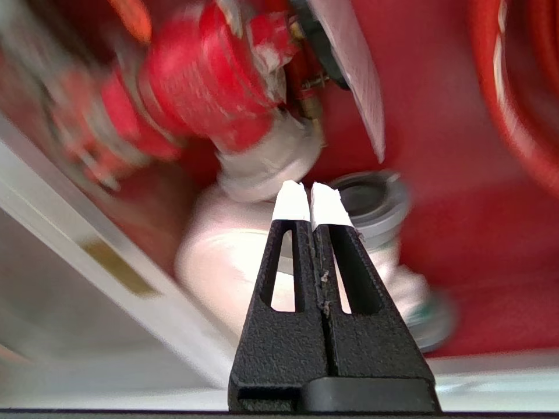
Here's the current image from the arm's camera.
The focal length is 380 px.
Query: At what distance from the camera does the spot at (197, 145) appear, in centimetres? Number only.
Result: 46.2
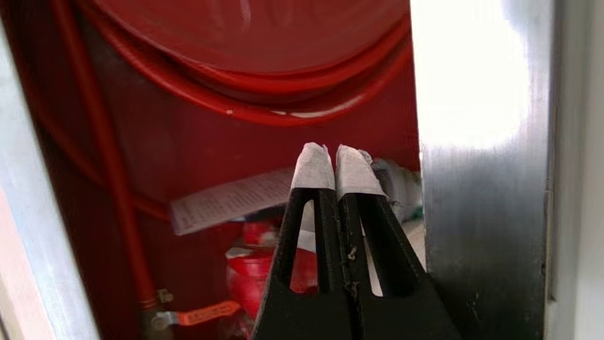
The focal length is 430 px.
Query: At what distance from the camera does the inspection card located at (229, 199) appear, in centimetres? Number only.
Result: 53.7
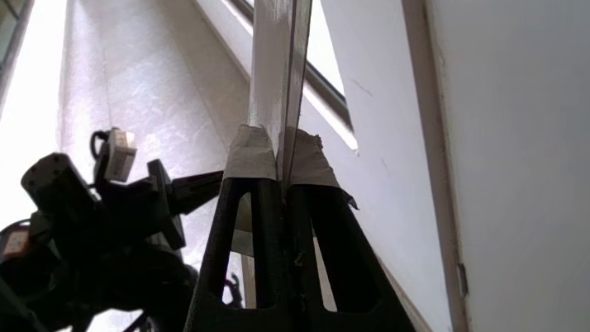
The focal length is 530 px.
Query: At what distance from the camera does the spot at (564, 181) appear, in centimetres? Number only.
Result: 67.4
